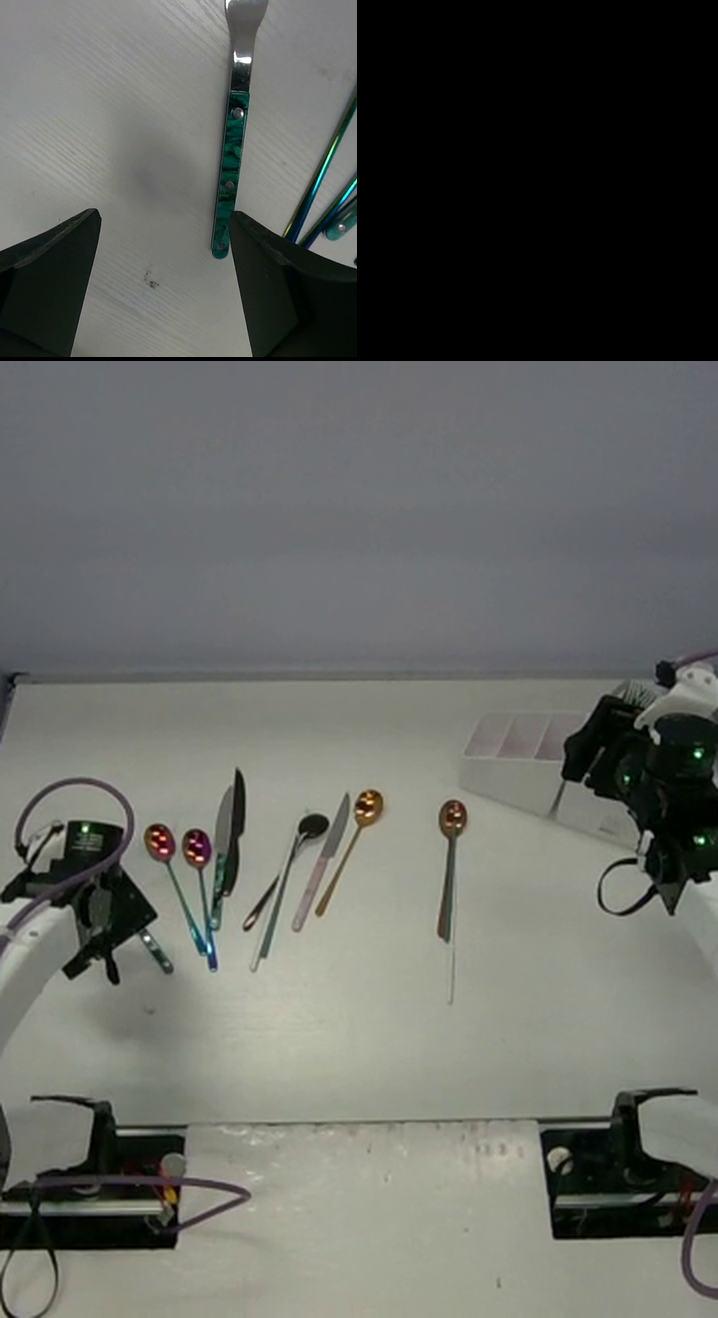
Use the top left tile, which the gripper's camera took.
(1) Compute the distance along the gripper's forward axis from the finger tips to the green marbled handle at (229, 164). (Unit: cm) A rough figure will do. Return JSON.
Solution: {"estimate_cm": 4}
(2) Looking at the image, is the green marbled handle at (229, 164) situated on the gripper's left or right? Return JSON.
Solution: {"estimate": "right"}
